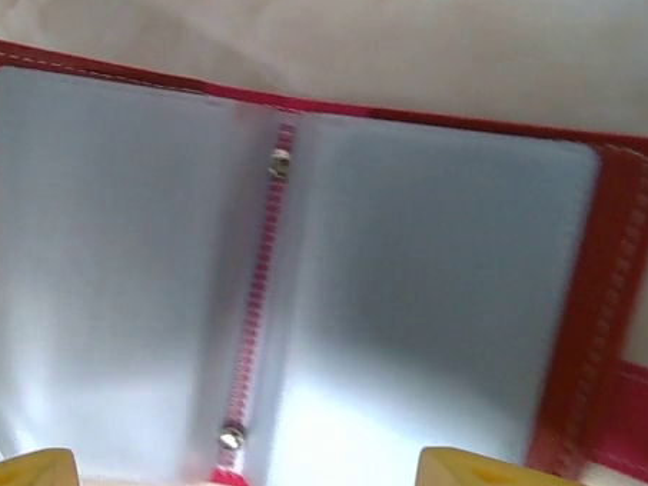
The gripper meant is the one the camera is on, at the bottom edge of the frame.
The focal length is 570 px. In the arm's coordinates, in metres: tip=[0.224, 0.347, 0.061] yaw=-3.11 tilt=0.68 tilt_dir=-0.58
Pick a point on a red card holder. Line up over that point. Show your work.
Red card holder: at (6, 96)
Going straight down, the gripper lands at: (352, 402)
Error right in the image ≈ -0.063 m
Error up in the image ≈ 0.069 m
Image right, in the arm's axes = (cos(yaw), sin(yaw)) = (cos(-3.11), sin(-3.11)) = (-1.000, -0.032)
Image up, in the arm's axes = (-sin(yaw), cos(yaw)) = (0.032, -1.000)
Move = error right × image right + error up × image up = -0.063 × (-1.000, -0.032) + 0.069 × (0.032, -1.000) = (0.065, -0.067) m
Goal = tip + move = (0.224, 0.347) + (0.065, -0.067) = (0.289, 0.280) m
Distance to move = √(0.065² + (-0.067)²) = 0.093 m
Lined up already (within 0.02 m)? 0.093 ≥ 0.02, so no
